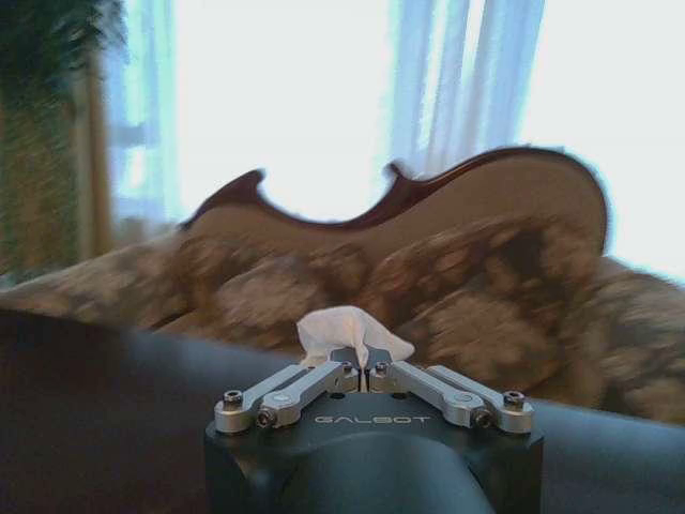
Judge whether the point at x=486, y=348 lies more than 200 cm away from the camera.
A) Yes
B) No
B
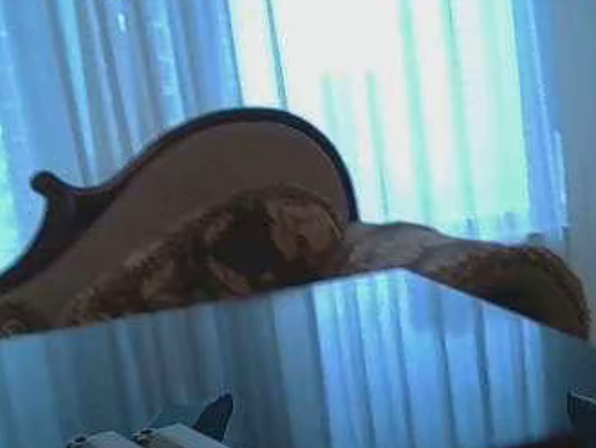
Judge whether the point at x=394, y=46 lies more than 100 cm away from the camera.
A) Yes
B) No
A
